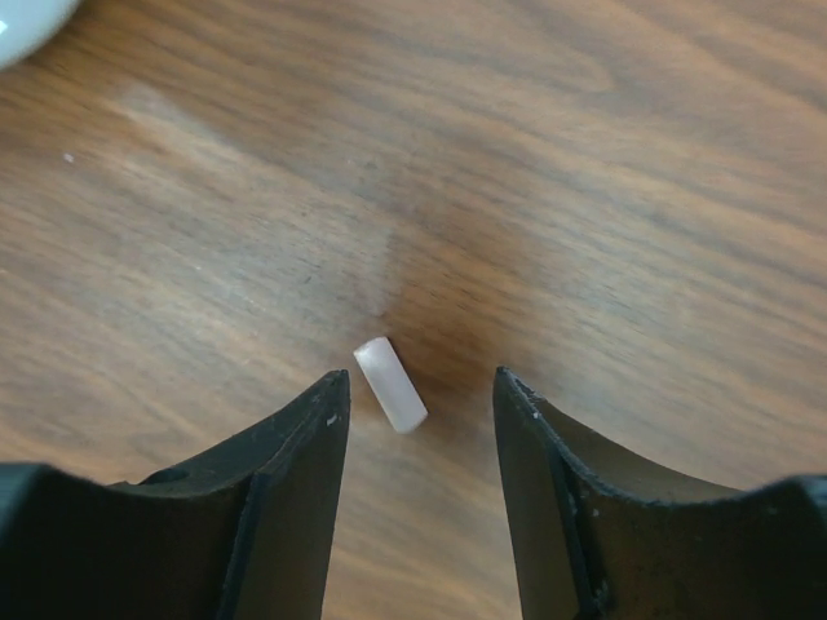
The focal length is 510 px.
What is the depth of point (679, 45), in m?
0.143
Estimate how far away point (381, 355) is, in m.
0.166
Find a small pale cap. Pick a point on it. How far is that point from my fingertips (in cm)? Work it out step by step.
Where the fingertips would meet: pixel (418, 379), depth ≈ 14.9 cm
Small pale cap: pixel (380, 364), depth ≈ 16.6 cm
Forward = object depth − fingertip depth = 16.6 − 14.9 = 1.7 cm
Right of the fingertips ≈ -1.3 cm
Down from the fingertips ≈ -0.3 cm
Total distance = √(forward² + right² + down²) = √(1.7² + (-1.3)² + (-0.3)²) = 2.2 cm
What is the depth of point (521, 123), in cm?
15.0
